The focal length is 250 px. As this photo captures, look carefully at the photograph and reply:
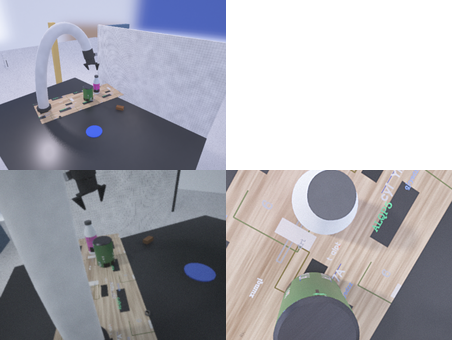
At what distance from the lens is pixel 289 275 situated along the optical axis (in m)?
0.31

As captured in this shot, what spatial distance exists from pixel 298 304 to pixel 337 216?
0.09m

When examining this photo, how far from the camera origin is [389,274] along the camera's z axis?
32.8 centimetres

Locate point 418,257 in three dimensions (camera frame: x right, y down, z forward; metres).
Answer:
(0.107, 0.003, 0.333)

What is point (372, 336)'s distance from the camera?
1.110 ft

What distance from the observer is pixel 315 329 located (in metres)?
0.21

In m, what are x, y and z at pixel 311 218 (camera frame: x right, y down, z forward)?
(-0.020, -0.026, 0.181)

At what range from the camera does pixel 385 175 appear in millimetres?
311

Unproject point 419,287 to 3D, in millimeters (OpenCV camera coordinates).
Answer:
(110, 45, 339)

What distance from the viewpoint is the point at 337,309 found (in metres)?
0.21

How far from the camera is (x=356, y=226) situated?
31.4 cm

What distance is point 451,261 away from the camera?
34.1 cm

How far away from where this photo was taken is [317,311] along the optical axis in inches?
8.14
